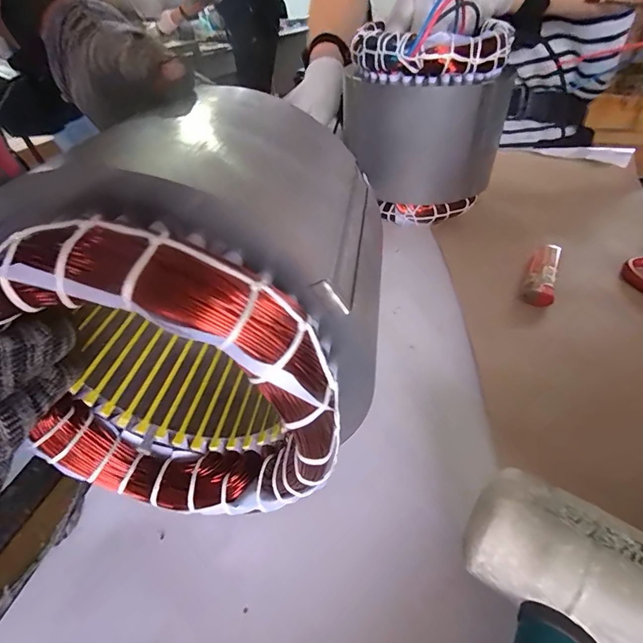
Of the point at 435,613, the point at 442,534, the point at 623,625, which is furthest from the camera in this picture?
the point at 442,534

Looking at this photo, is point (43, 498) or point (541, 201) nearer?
point (43, 498)

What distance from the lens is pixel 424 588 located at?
0.166 m

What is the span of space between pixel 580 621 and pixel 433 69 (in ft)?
1.159

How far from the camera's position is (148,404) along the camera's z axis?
0.193m

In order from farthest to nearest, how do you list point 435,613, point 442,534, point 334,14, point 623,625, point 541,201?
point 334,14, point 541,201, point 442,534, point 435,613, point 623,625

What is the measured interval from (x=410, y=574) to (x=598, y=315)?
0.782ft

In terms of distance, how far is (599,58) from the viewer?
1.524 feet

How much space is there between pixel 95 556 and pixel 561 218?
1.608 feet

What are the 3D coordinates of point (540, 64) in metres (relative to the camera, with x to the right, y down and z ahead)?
(0.264, -0.310, 0.472)

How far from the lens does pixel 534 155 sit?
45.8 centimetres

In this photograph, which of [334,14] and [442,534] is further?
[334,14]

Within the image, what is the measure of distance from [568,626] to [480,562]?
0.099 feet

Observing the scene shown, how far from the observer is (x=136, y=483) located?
17.6 centimetres

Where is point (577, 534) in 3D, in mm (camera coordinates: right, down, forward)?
(89, 74, 136)

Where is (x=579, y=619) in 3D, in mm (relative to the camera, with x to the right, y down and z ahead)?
(84, 97, 128)

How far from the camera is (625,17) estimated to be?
45.1cm

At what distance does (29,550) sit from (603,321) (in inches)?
14.70

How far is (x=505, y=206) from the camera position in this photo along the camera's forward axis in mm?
440

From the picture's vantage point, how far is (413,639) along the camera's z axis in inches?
6.07

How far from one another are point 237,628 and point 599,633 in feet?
0.423

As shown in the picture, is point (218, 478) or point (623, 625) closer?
point (623, 625)

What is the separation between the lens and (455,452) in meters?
0.216
